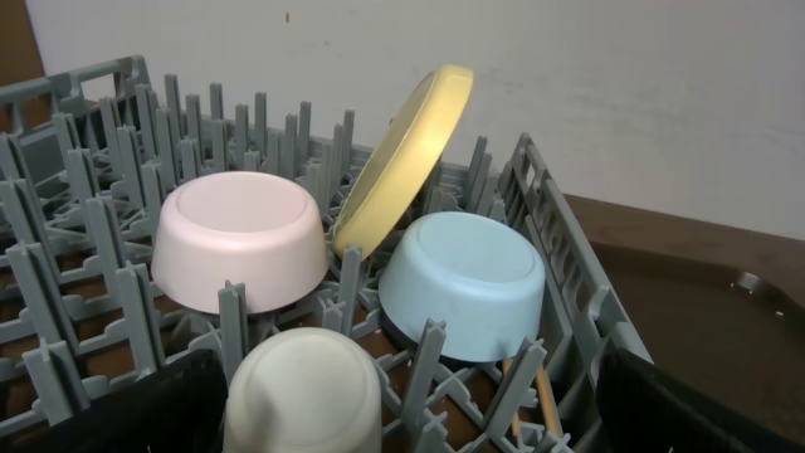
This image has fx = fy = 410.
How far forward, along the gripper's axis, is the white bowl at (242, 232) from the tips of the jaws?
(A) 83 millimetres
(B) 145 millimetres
B
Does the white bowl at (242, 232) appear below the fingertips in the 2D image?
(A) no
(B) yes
A
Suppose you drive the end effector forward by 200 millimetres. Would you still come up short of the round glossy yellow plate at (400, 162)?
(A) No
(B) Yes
A
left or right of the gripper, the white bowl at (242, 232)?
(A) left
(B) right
A
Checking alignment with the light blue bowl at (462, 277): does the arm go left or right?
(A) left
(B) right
B
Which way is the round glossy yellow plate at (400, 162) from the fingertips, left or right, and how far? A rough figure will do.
left by 3 millimetres
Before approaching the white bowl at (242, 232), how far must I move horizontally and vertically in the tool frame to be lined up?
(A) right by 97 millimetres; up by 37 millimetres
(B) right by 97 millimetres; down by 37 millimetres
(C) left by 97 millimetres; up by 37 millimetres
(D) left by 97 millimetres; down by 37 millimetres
D
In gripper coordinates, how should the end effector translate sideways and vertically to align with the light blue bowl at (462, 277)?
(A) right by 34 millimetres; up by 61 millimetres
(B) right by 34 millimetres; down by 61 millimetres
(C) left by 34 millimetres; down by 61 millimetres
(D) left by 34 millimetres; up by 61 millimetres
B
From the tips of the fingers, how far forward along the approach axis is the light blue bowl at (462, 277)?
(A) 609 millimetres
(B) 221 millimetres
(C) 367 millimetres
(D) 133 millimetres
D
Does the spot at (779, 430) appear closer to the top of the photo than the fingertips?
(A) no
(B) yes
A
